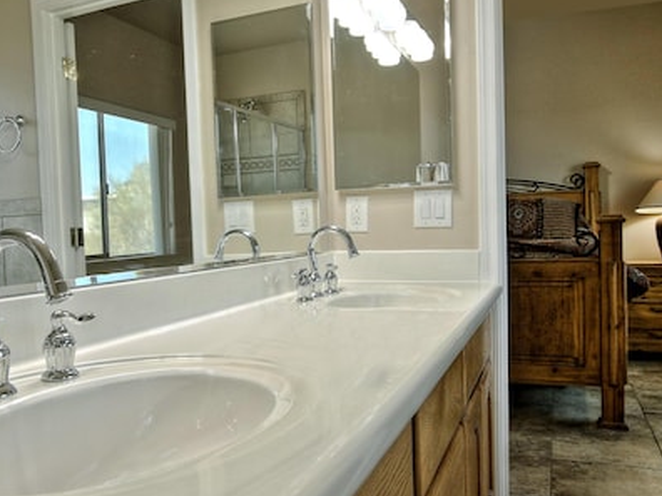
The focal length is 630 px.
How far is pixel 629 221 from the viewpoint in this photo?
4934 mm

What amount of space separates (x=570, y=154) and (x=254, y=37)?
12.7 feet

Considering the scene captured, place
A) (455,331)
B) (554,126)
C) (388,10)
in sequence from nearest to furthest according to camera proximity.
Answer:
1. (455,331)
2. (388,10)
3. (554,126)

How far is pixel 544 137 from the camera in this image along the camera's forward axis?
204 inches

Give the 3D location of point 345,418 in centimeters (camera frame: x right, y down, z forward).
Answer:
(1, 16, 59)

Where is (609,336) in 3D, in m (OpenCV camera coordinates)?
(1.33, 0.43, 3.13)

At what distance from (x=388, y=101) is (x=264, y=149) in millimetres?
513

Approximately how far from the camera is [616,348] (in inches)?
123

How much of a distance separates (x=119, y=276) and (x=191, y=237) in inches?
12.7

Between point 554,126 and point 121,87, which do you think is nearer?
point 121,87

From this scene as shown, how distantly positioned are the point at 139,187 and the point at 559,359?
8.44 ft

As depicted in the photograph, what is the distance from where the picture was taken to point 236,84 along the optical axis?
5.73 feet

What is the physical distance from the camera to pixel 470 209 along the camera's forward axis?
2042 millimetres

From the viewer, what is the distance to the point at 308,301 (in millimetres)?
1682

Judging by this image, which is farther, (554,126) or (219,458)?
(554,126)

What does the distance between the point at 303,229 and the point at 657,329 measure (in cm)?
344

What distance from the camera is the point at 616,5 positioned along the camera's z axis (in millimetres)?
4419

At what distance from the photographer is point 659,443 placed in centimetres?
293

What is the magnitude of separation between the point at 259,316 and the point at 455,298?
1.83 ft

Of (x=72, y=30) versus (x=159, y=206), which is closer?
(x=72, y=30)

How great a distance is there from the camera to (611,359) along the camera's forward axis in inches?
122

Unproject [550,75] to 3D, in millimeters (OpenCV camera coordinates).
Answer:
(1741, -1375, 5183)

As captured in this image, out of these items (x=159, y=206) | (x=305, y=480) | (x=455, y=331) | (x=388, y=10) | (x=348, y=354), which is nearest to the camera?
(x=305, y=480)
